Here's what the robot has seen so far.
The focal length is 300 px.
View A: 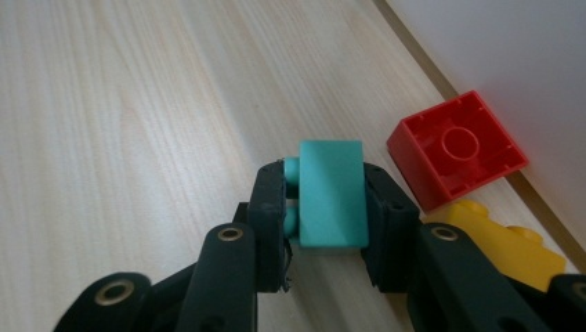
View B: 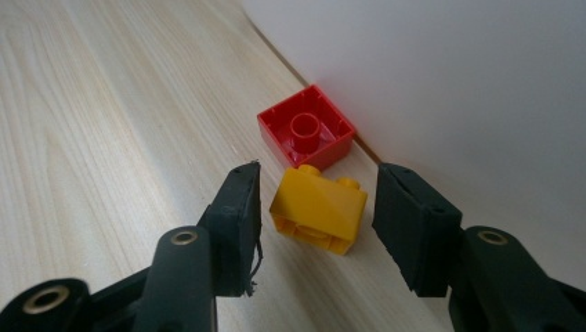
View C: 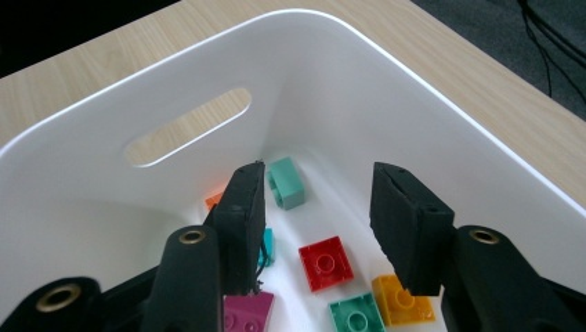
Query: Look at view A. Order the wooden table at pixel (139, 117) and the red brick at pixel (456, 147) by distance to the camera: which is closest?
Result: The red brick is closer.
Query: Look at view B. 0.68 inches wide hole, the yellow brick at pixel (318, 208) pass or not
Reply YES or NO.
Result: NO
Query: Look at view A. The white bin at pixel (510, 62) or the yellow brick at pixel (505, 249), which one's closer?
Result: The yellow brick is closer.
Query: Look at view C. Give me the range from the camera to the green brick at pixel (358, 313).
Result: About 7.7 inches from the camera.
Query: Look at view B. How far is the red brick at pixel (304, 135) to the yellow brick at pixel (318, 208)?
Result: Just about 1.7 inches.
